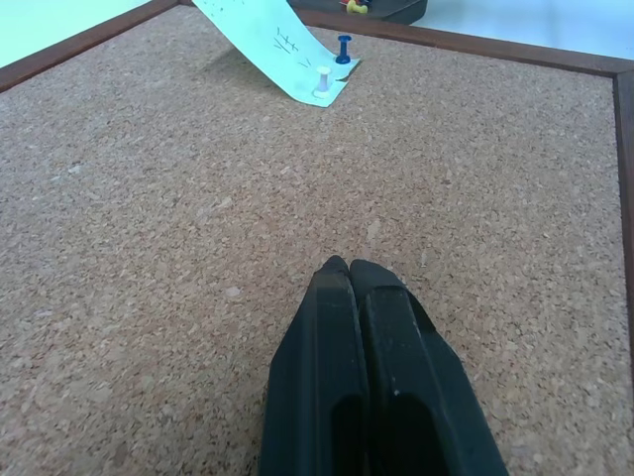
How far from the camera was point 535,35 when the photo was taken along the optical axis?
0.23m

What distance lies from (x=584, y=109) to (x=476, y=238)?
0.331 ft

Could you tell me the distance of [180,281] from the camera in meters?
0.11

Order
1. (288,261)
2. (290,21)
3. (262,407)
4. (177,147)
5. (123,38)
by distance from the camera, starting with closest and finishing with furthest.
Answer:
(262,407)
(288,261)
(177,147)
(290,21)
(123,38)

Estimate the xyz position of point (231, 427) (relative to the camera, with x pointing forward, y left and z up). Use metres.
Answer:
(0.083, 0.018, -0.040)

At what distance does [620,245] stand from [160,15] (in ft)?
0.90

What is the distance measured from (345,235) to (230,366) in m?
0.05

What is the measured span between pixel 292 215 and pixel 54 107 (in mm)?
129

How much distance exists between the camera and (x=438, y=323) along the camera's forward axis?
99 millimetres

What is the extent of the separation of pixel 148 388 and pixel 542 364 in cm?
9.2

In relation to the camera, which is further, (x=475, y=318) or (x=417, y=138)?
(x=417, y=138)

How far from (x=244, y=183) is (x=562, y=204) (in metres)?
0.11

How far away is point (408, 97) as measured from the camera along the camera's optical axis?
173mm

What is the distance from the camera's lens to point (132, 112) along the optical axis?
166 mm

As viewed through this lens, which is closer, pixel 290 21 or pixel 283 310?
pixel 283 310

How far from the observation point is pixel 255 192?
0.431ft

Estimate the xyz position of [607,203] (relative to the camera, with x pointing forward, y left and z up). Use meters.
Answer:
(0.127, -0.096, 0.013)

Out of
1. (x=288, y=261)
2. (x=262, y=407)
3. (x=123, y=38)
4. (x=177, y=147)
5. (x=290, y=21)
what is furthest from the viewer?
(x=123, y=38)

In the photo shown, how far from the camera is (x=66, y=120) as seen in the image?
163 millimetres

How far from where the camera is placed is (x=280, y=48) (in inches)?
7.25

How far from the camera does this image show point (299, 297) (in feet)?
0.34

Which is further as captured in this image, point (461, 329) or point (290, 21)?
point (290, 21)

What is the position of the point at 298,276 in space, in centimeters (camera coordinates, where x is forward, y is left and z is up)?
(10.9, 0.5, -1.0)
